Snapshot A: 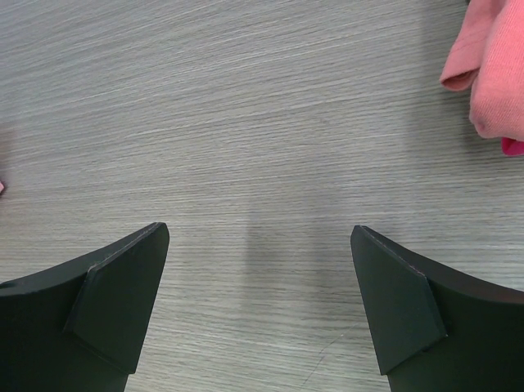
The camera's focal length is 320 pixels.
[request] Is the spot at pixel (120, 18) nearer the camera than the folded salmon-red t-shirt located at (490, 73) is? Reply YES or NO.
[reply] NO
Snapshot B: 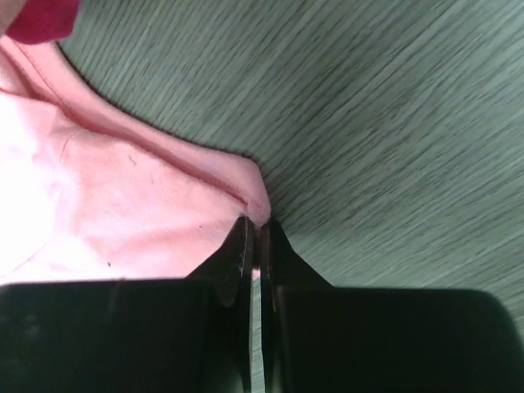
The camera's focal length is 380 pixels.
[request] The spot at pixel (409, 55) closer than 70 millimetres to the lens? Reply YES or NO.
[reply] NO
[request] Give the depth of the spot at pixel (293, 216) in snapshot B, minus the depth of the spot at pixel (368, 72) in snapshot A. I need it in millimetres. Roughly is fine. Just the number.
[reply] -82
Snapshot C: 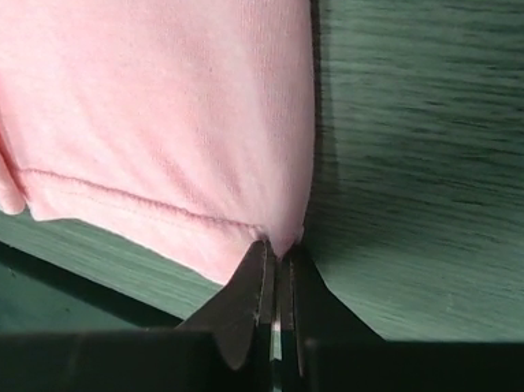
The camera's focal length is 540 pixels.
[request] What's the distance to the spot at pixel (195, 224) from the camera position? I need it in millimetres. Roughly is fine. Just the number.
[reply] 155
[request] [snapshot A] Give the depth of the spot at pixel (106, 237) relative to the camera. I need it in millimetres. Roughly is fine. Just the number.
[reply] 279
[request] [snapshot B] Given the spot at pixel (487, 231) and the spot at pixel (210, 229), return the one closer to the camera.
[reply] spot at pixel (487, 231)
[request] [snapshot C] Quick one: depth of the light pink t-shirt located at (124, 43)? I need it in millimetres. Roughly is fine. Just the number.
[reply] 131
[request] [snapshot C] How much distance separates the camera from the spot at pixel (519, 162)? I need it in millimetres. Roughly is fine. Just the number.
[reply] 96
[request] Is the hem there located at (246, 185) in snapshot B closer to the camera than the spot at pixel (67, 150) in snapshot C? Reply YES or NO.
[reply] YES
